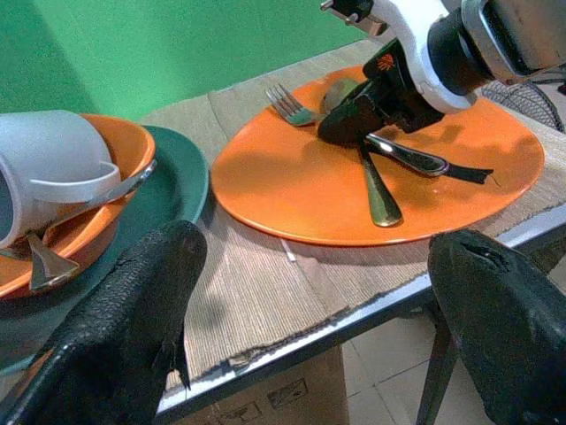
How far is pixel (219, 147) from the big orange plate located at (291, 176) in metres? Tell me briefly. Around 0.094 m, point to point.
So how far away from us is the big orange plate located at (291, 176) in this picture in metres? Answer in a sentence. I'd estimate 0.278 m.
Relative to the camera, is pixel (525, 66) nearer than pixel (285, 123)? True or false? true
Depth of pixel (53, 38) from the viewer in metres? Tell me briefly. Maybe 0.339 m.
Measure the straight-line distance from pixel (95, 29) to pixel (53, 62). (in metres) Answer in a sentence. I'd say 0.053 m.
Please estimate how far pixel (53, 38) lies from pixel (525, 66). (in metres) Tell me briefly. Roughly 0.386 m in a straight line.
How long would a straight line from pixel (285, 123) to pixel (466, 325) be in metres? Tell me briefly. Roughly 0.274 m.
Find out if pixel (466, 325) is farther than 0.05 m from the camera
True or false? true
